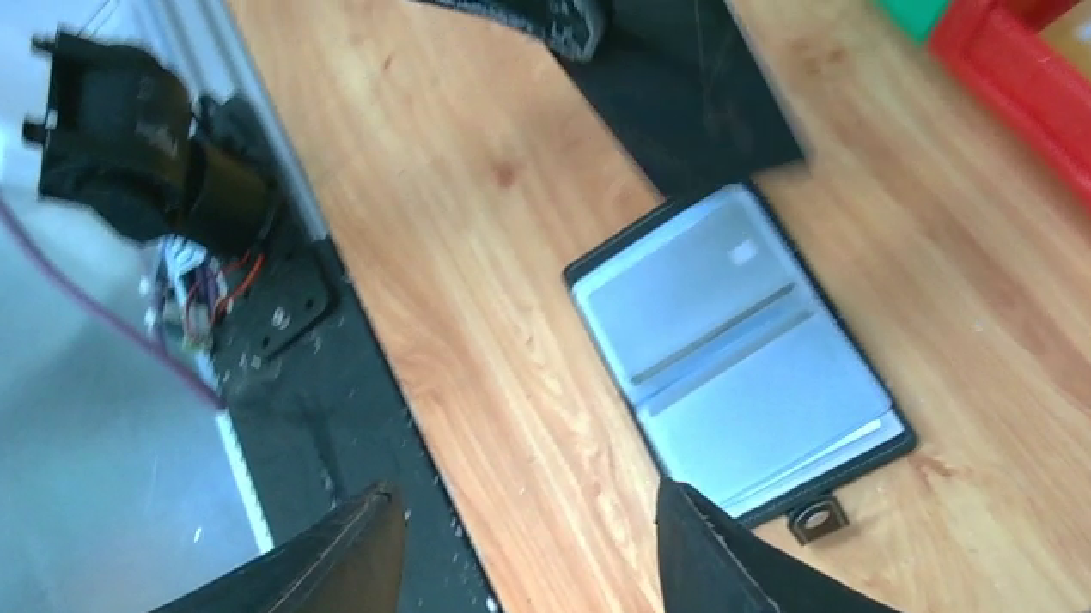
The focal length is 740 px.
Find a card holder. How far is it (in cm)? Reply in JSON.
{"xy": [736, 352], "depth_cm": 33.2}
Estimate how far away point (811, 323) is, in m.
0.321
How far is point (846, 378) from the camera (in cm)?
31.2
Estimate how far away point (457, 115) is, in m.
0.439
